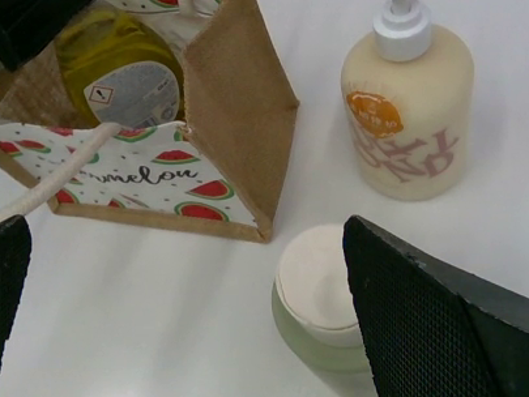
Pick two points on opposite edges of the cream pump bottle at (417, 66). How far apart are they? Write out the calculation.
Real span ≈ 7.2 cm
Edges: (345, 60), (472, 72)
Span in pixels = √((472 - 345)² + (72 - 60)²) = 128 px
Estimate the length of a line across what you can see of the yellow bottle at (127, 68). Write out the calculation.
Real span ≈ 8.7 cm
Edges: (77, 106), (164, 41)
Span in pixels = √((164 - 77)² + (106 - 41)²) = 109 px
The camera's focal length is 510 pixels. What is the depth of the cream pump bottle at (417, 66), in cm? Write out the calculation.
Depth = focal length · real span / span in pixels = 510 · 7.2 / 128 = 28.7 cm
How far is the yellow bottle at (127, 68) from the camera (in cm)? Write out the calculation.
Depth = focal length · real span / span in pixels = 510 · 8.7 / 109 = 40.7 cm
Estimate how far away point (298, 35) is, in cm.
50.6
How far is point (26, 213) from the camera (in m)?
0.258
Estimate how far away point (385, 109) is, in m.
0.295
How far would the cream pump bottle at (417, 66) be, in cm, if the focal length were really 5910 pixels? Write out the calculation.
Depth = focal length · real span / span in pixels = 5910 · 7.2 / 128 = 332.4 cm
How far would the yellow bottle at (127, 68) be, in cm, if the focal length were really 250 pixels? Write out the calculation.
Depth = focal length · real span / span in pixels = 250 · 8.7 / 109 = 20.0 cm
